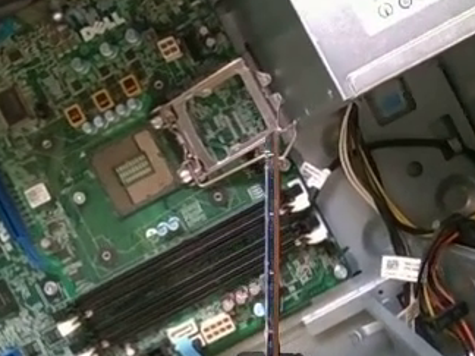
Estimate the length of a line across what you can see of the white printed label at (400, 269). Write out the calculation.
Physical span ~ 2.0 cm
Edge pixels: (381, 269), (420, 269)
Span in the image = 420 - 381 = 39 px
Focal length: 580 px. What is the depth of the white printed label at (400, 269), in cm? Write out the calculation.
Depth = focal length * physical span / span in the image = 580 * 2.0 / 39 = 29.7 cm
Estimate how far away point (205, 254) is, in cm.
34.1
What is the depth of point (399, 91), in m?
0.35
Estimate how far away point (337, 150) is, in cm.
35.4
